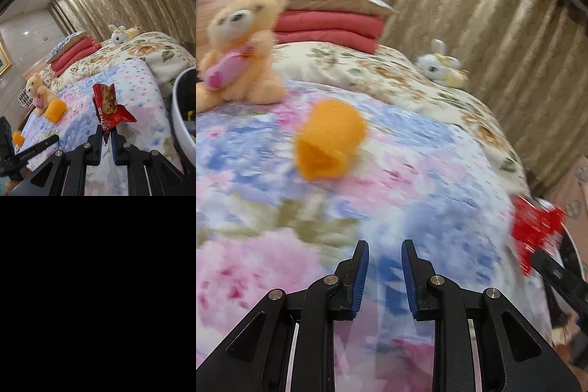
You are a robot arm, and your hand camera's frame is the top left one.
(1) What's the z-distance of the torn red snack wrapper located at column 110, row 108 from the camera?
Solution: 111 millimetres
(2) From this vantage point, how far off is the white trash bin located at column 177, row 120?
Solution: 76 millimetres
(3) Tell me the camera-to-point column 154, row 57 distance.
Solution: 298 millimetres
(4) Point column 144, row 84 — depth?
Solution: 200 millimetres
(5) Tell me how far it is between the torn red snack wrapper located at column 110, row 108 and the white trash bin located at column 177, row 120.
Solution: 85 millimetres
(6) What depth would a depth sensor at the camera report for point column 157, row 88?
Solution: 180 millimetres
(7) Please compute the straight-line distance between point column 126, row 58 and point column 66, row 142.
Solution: 407 millimetres
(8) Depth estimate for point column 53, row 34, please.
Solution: 1413 millimetres
